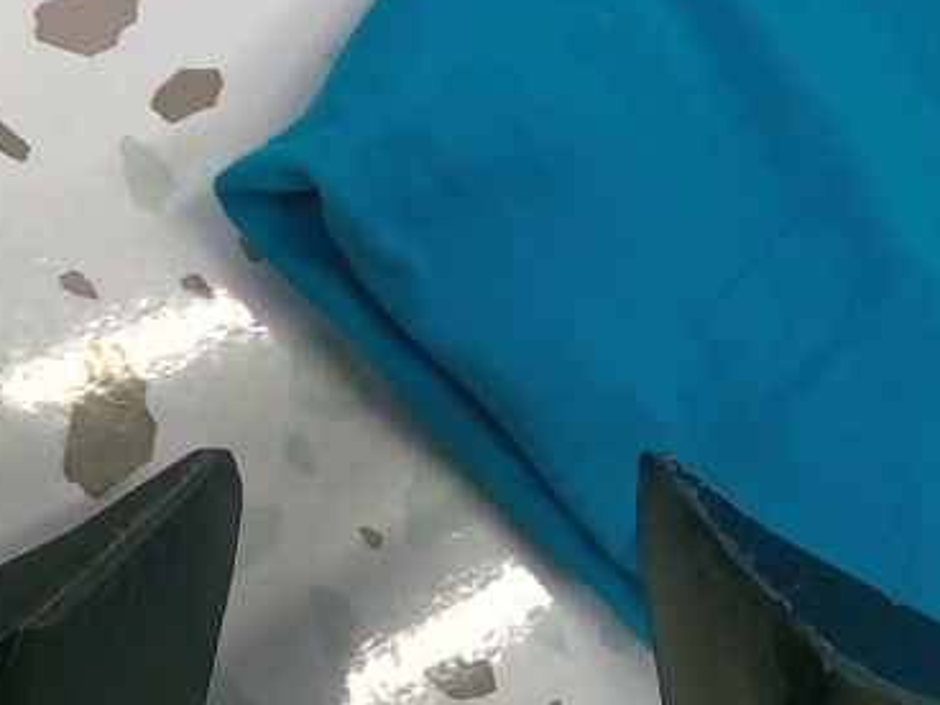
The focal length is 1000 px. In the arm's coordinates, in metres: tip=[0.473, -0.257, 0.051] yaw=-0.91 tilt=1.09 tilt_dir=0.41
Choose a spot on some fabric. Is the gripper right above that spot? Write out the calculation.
Fabric: at (703, 159)
Going straight down, the gripper lands at: (351, 477)
Gap right in the picture ~ 0.067 m
Gap up in the picture ~ 0.065 m
Picture right, in the arm's axes = (cos(yaw), sin(yaw)) = (cos(-0.91), sin(-0.91)) = (0.614, -0.790)
Picture up, in the arm's axes = (-sin(yaw), cos(yaw)) = (0.790, 0.614)
Move = gap right * picture right + gap up * picture up = 0.067 * (0.614, -0.790) + 0.065 * (0.790, 0.614) = (0.092, -0.013) m
New position = tip + move = (0.473, -0.257) + (0.092, -0.013) = (0.565, -0.270) m
Length of the move = sqrt(0.092**2 + (-0.013)**2) = 0.093 m
Lined up (within 0.02 m)? 0.093 >= 0.02, so no
